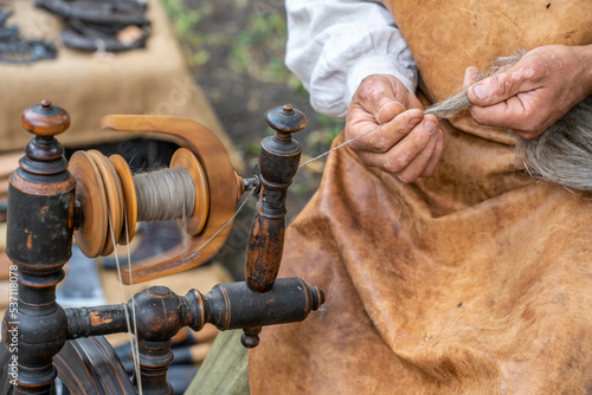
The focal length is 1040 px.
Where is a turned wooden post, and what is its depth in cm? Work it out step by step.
Location: (274, 196)
Edges: (257, 291), (288, 104)
Size in pixels = √((288 - 257)² + (291 - 104)²) = 190 px
Real size ≈ 21.0 cm
Depth = focal length × real size / size in pixels = 1040 × 21.0 / 190 = 114.9 cm
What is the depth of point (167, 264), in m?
1.157
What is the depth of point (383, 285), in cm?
128.7
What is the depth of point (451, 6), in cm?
129.9
